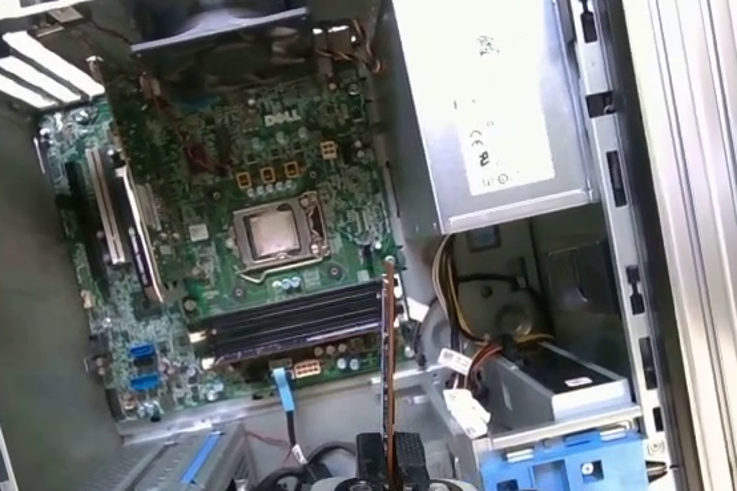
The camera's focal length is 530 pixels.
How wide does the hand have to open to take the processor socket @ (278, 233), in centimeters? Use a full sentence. The true width of the processor socket @ (278, 233) is 6.6 cm.
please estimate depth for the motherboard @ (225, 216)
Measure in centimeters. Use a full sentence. In camera coordinates, the motherboard @ (225, 216) has a depth of 40.1 cm.
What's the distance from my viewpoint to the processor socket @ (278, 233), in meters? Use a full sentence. The processor socket @ (278, 233) has a depth from the camera of 0.397 m.
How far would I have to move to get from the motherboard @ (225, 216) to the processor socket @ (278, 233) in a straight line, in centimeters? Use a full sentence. distance from the motherboard @ (225, 216) to the processor socket @ (278, 233) is roughly 4.4 cm
